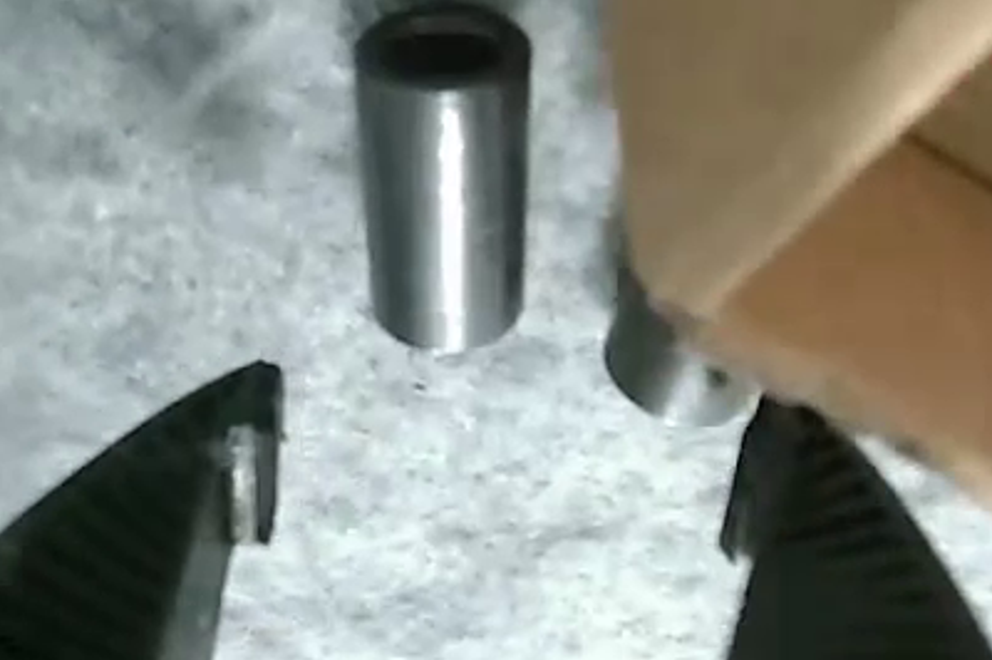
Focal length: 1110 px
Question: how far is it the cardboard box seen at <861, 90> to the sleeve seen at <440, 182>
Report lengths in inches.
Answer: 2.1 inches.

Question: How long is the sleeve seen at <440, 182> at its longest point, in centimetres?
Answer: 4.0 centimetres.

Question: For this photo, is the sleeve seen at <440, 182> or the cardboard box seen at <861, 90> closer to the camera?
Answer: The cardboard box.

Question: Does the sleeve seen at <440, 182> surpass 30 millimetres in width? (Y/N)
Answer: N.

